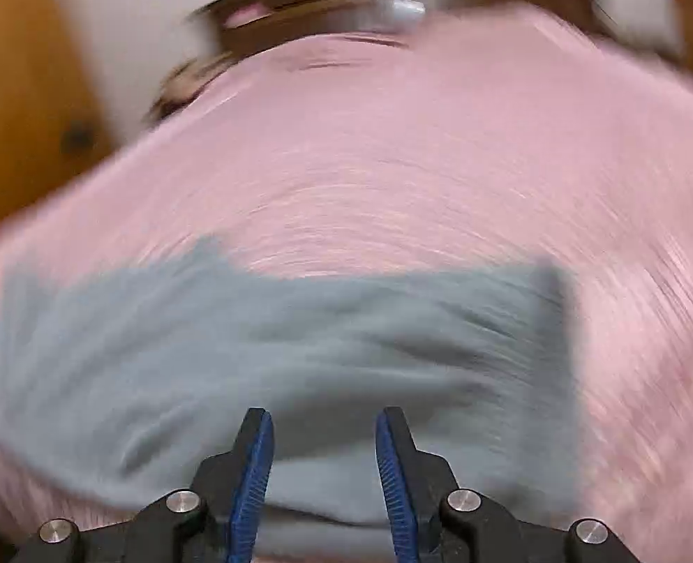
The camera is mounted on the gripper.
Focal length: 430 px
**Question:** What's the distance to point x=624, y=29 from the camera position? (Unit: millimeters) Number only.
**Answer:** 1869

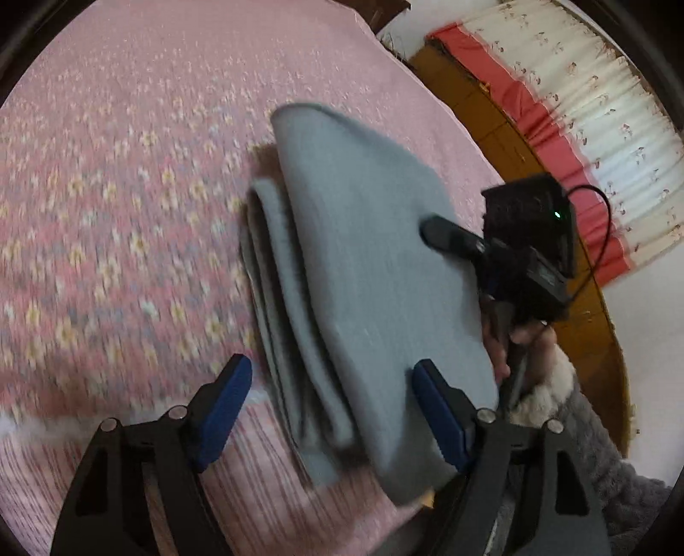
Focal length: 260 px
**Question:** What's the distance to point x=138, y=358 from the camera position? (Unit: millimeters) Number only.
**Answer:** 85

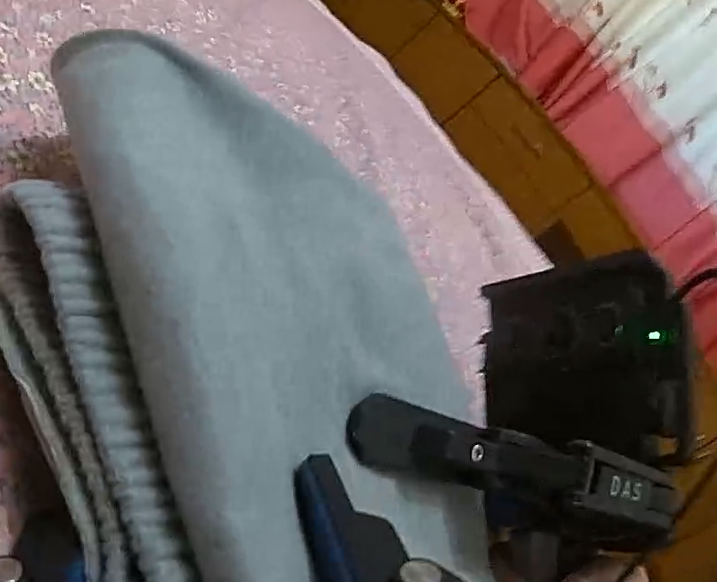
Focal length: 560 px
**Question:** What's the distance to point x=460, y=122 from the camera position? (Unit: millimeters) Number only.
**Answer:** 2292

